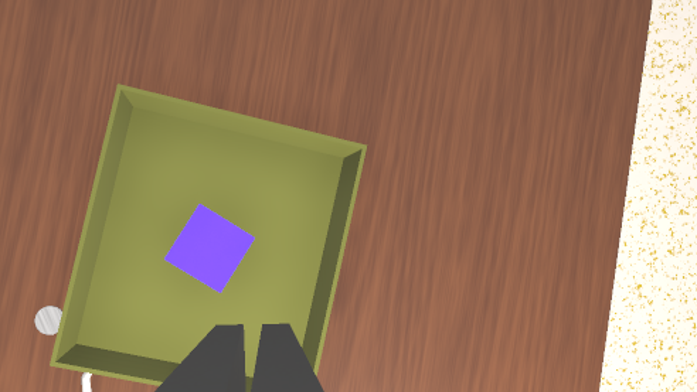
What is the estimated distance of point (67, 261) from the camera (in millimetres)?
450

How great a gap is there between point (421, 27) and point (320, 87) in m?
0.09

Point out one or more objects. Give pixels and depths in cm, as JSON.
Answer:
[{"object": "coin", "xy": [48, 320], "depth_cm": 44.4}, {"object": "block", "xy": [210, 248], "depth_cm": 42.6}, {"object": "bin", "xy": [153, 201], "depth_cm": 46.1}]

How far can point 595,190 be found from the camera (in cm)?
53.3

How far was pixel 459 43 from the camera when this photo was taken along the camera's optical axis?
0.52m

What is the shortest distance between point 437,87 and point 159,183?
0.22 m

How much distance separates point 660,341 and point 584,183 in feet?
3.59

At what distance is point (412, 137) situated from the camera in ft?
1.66

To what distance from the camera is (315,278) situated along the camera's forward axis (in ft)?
1.58

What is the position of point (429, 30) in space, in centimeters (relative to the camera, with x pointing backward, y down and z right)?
(-51.1, -12.7, 6.2)

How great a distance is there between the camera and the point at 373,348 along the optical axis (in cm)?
49.2

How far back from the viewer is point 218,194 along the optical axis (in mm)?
470

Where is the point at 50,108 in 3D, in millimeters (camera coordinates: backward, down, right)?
(-452, -62, -209)

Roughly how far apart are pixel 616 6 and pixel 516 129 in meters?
0.13

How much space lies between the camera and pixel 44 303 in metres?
0.45
